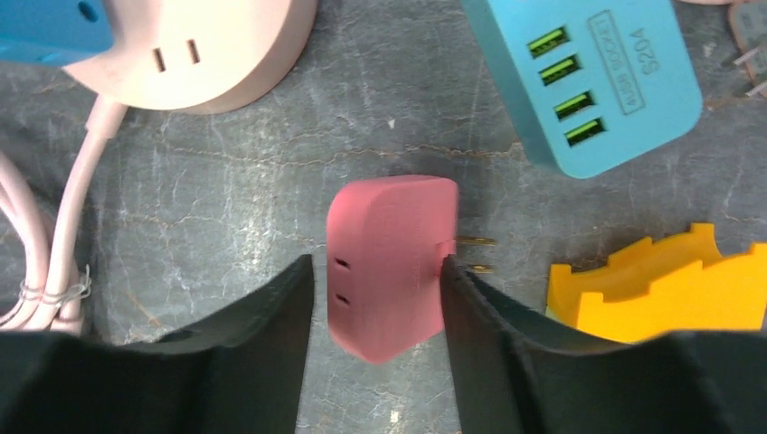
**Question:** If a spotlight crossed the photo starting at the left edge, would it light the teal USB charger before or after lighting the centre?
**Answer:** After.

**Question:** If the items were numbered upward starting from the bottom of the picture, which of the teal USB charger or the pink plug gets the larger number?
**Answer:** The teal USB charger.

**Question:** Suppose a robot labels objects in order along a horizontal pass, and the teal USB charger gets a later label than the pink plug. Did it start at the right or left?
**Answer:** Left.

